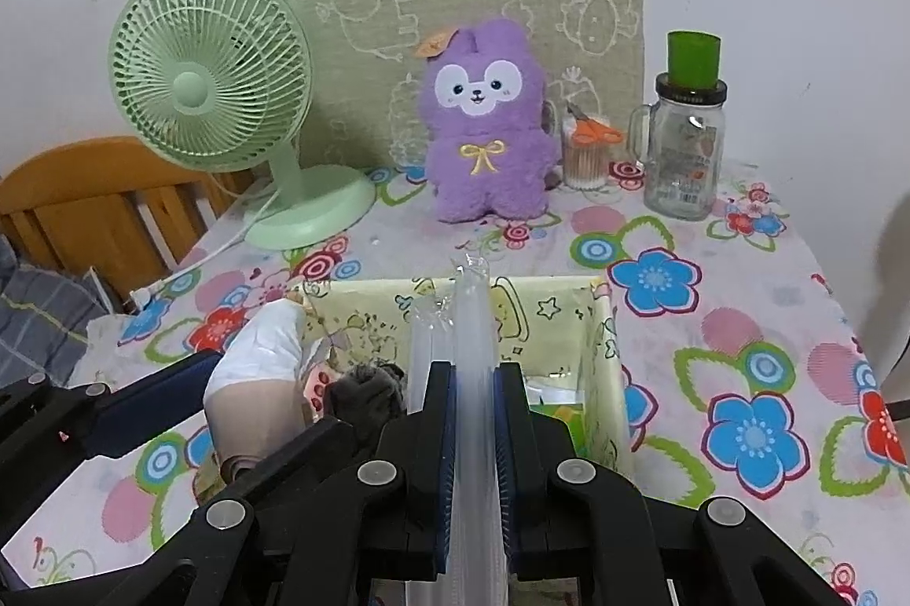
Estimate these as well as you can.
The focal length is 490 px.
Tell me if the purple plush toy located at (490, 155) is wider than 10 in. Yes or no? No
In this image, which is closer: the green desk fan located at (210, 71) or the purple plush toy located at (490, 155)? The green desk fan
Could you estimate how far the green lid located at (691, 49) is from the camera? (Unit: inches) 15 in
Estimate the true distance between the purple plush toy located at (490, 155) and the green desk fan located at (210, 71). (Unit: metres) 0.28 m
